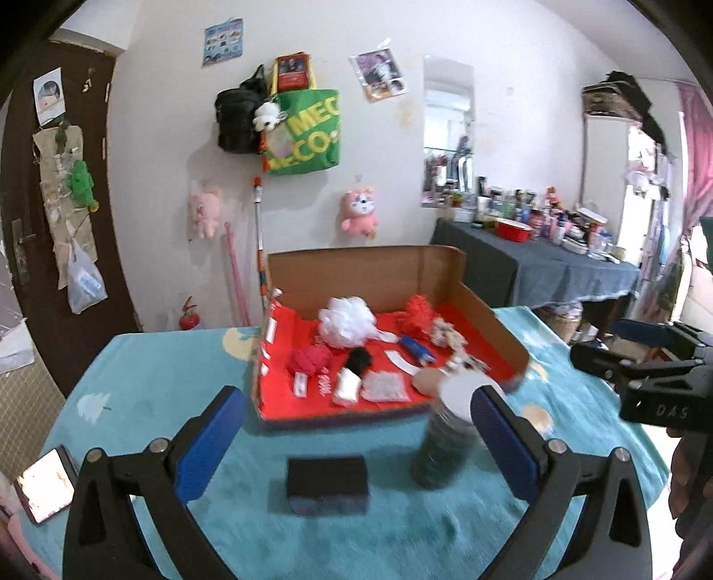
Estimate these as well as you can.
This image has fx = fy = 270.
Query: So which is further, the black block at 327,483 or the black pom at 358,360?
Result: The black pom
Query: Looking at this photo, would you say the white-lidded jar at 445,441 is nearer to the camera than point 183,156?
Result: Yes
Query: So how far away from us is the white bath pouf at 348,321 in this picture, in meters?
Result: 0.420 meters
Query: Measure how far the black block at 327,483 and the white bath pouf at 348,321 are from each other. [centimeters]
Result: 26.2 centimeters
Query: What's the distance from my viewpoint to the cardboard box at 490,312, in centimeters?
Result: 41.0 centimeters
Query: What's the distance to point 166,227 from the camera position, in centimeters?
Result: 116.2 centimeters
